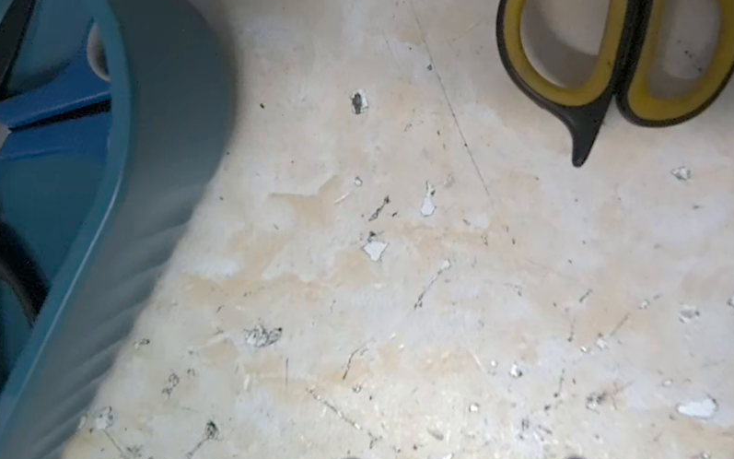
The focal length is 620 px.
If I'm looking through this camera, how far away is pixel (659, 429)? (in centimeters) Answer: ~18.8 cm.
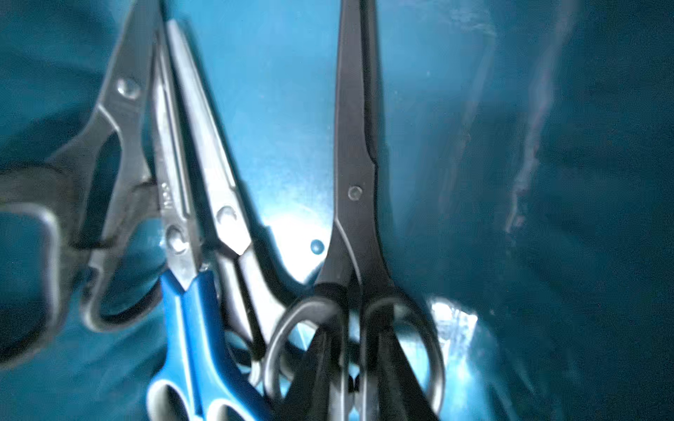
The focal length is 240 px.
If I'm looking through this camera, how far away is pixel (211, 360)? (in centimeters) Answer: ~8.5 cm.
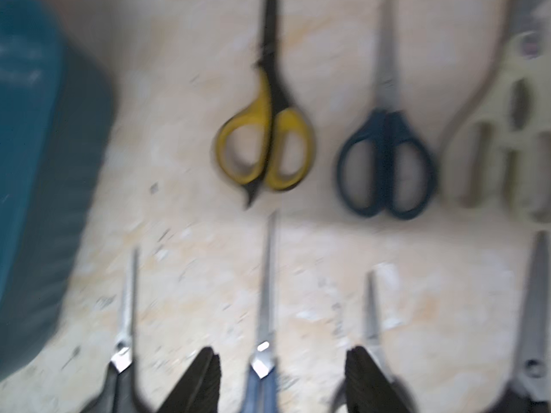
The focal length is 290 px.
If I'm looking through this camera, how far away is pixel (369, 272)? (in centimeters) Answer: ~20.3 cm.
